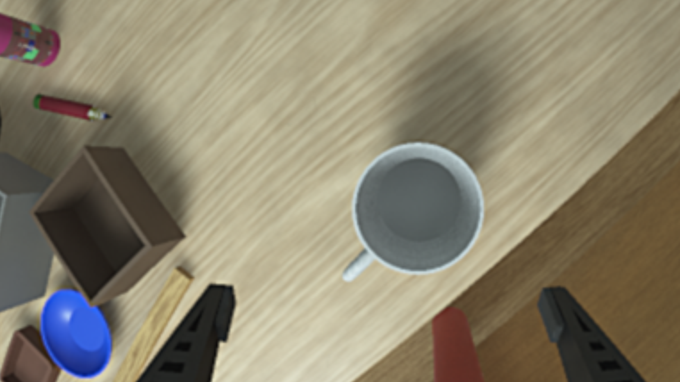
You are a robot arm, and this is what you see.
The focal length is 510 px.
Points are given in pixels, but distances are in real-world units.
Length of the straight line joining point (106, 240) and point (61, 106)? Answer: 0.155 m
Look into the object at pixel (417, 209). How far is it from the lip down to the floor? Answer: 0.109 m
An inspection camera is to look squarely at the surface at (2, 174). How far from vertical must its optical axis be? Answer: 90 deg
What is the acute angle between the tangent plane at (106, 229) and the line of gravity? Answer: 90 deg
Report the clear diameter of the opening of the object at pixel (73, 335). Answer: 0.097 m
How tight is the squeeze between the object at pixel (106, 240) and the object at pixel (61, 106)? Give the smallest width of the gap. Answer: 0.033 m
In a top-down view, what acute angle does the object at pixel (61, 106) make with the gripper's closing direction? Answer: 13 deg
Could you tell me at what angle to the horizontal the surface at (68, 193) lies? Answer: 90 deg
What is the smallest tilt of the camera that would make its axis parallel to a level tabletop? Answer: 80 deg
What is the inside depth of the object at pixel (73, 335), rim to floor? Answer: 0.024 m
